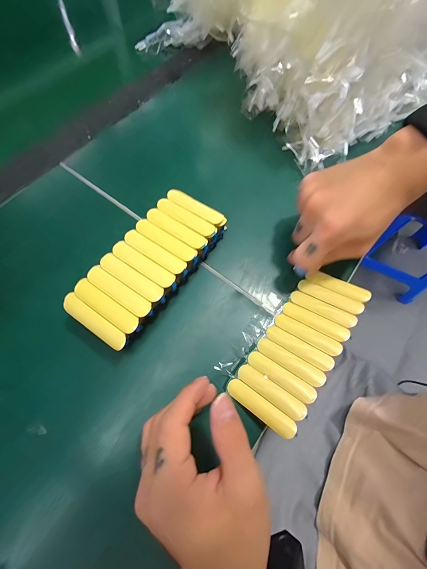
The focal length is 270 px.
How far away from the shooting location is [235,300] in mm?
261

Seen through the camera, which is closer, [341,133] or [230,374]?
[230,374]

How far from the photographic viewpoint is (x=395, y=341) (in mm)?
1147

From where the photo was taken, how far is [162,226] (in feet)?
0.81

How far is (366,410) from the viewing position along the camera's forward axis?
1.205ft

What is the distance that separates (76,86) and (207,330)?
4.825ft

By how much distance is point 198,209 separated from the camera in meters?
0.26

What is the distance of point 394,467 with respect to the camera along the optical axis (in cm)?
33.0

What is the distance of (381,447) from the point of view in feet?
1.15

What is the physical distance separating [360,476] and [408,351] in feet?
3.32

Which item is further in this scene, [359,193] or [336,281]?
[336,281]

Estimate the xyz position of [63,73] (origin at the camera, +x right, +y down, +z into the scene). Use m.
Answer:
(-0.653, -0.918, 1.157)

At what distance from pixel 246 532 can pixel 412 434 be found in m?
0.30

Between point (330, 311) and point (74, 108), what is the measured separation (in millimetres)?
1519

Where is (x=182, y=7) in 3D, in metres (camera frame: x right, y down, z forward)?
(-0.045, -0.401, 0.386)

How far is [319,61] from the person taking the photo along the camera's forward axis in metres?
0.27

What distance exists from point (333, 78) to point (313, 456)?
48.2 cm

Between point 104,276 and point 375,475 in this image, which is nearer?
point 104,276

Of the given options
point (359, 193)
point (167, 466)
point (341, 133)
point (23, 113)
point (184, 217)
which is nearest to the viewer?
point (167, 466)

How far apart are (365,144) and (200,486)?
1.398 ft

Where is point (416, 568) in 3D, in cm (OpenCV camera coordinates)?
(21.7, 30.4, 28.5)

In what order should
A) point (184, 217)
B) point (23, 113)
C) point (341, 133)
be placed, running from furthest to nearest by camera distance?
point (23, 113), point (341, 133), point (184, 217)

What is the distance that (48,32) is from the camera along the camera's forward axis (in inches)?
41.52
